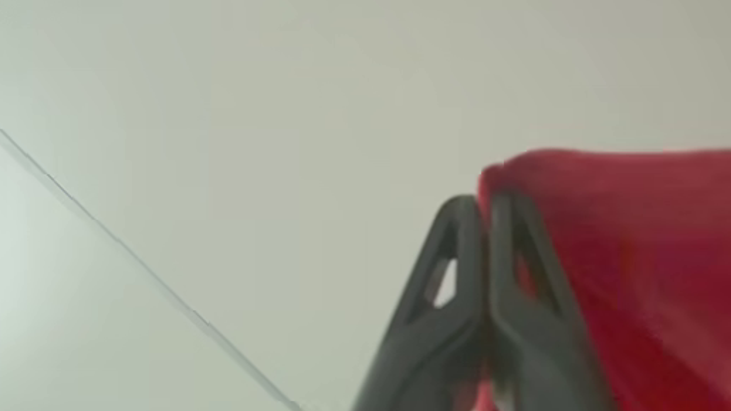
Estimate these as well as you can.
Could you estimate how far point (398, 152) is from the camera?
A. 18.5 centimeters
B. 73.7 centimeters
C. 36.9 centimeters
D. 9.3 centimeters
B. 73.7 centimeters

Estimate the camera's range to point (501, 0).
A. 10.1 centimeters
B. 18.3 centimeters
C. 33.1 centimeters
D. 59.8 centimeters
D. 59.8 centimeters

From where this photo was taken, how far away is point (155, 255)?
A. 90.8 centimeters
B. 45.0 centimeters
A. 90.8 centimeters

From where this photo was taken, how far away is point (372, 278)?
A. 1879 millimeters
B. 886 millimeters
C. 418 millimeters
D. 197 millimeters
B. 886 millimeters

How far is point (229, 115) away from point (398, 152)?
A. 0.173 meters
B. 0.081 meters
A. 0.173 meters

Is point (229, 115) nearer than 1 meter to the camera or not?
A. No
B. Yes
B. Yes

